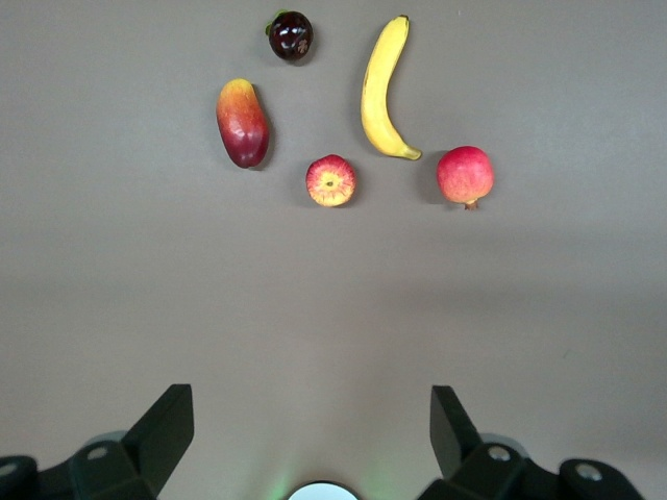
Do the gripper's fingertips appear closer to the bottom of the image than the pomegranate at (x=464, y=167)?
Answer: yep
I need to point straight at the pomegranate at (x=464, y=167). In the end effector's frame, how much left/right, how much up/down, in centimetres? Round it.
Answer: right by 18 and up by 14
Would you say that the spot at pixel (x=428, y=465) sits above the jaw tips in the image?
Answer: nope
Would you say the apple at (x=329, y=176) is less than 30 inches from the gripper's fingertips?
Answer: yep
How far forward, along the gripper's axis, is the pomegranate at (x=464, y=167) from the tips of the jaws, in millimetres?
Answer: 382
